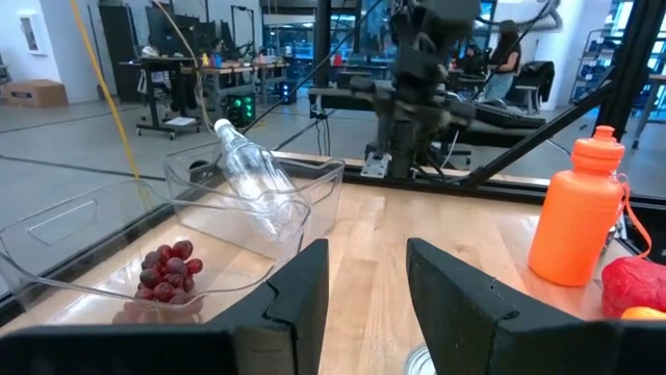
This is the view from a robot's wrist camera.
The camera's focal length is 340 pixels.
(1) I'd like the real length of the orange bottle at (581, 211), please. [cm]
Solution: 19.8 cm
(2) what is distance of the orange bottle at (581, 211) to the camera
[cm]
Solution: 38.6 cm
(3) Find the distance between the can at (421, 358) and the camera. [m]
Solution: 0.271 m
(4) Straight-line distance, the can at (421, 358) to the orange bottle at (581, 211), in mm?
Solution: 267 mm
